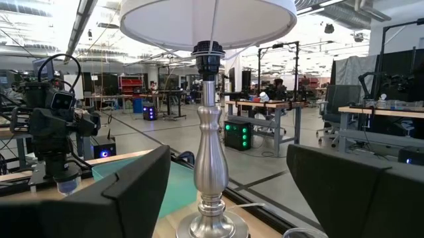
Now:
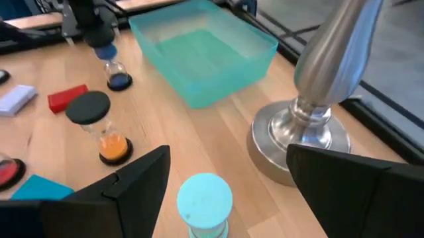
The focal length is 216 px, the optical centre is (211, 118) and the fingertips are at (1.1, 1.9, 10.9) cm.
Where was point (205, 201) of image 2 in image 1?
out of view
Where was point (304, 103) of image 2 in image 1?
[205, 198]
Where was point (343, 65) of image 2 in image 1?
[213, 167]
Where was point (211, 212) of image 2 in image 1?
out of view
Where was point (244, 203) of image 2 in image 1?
out of view
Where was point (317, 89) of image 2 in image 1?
[206, 184]
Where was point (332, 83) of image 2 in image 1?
[212, 178]
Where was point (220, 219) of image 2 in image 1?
out of view
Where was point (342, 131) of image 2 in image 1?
[244, 223]
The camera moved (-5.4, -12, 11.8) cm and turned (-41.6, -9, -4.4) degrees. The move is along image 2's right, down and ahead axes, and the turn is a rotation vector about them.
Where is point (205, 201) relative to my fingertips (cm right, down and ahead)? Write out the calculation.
Match in image 1: out of view, so can't triangulate
Depth by eye ≈ 16.6 cm
Right of the camera = (x − centre x) × depth ÷ focal length = (205 − 211) × 16.6 ÷ 216 = -0.5 cm
Down from the camera = (y − centre y) × depth ÷ focal length = (201 − 118) × 16.6 ÷ 216 = 6.4 cm
From the fingertips = (right, down, depth) − fingertips = (-0.5, 6.4, 16.6) − (1.1, 1.9, 10.9) = (-1.6, 4.5, 5.7) cm
Is that point where the fingertips would close? no
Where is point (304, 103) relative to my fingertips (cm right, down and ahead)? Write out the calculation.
Match in image 1: (205, 198)
Lens distortion: small
Corrected for the turn = (205, 198) rotated by (41.6, 9, 4.4) degrees = (241, 34)
Disparity in y = 34 − 103 = -69 px
Pixels from centre = 34 − 118 = -84 px
Depth = (focal length × move down − pixels from centre × move ahead) ÷ disparity = (216 × (-12) − (-84) × 11.8) ÷ (-69) = (-2592 − (-991.2)) ÷ (-69) = -1600.8 ÷ (-69) = 23.2 cm
Right of the camera = (x − centre x) × depth ÷ focal length = (304 − 211) × 23.2 ÷ 216 = 10.0 cm
Down from the camera = (y − centre y) × depth ÷ focal length = (103 − 118) × 23.2 ÷ 216 = -1.6 cm
From the fingertips = (right, down, depth) − fingertips = (10.0, -1.6, 23.2) − (1.1, 1.9, 10.9) = (8.9, -3.5, 12.3) cm
Is that point where the fingertips would close? no
